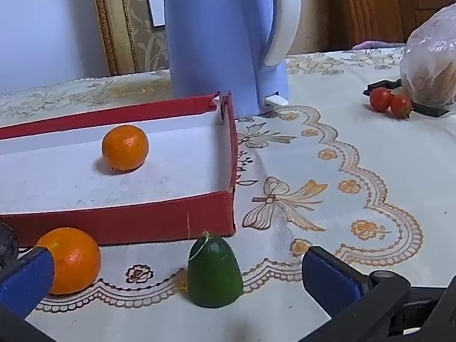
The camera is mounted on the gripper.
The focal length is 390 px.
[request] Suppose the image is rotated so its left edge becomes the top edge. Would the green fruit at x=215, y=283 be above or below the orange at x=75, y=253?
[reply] below
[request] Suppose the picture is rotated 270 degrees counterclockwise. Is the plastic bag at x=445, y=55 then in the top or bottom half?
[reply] bottom
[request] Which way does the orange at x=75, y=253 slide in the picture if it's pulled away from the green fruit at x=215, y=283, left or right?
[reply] left
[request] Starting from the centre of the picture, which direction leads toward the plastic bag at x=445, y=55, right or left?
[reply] right
